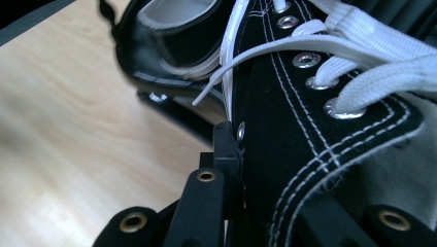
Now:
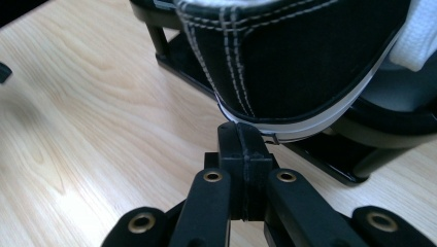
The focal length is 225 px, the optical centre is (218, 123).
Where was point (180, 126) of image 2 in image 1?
[162, 156]
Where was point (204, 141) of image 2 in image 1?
[183, 168]
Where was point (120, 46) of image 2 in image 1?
[102, 82]
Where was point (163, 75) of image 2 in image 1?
[143, 111]
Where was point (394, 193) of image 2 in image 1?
hidden
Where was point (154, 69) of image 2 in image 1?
[135, 105]
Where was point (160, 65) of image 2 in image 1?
[140, 101]
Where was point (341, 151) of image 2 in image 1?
hidden
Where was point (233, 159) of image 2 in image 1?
on the gripper
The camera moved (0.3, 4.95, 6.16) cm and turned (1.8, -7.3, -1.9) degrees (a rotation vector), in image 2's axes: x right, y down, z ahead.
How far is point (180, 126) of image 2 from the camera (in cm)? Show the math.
In image 1: (162, 156)
Lens distortion: small
With the camera's turn undone = (162, 156) rotated by (-1.8, 7.3, 1.9) degrees = (190, 161)
Parallax in y = 161 − 126 = 35 px
Pixels from centre = 161 − 123 = 38 px
Depth = (focal length × move down − pixels from centre × move ahead) ÷ parallax = (225 × 4.95 − 38 × 6.16) ÷ 35 = (1113.75 − 234.08) ÷ 35 = 879.67 ÷ 35 = 25.1 cm
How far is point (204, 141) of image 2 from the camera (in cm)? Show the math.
In image 1: (183, 168)
Lens distortion: small
With the camera's turn undone = (183, 168) rotated by (-1.8, 7.3, 1.9) degrees = (210, 174)
Parallax in y = 174 − 141 = 33 px
Pixels from centre = 174 − 123 = 51 px
Depth = (focal length × move down − pixels from centre × move ahead) ÷ parallax = (225 × 4.95 − 51 × 6.16) ÷ 33 = (1113.75 − 314.16) ÷ 33 = 799.59 ÷ 33 = 24.2 cm
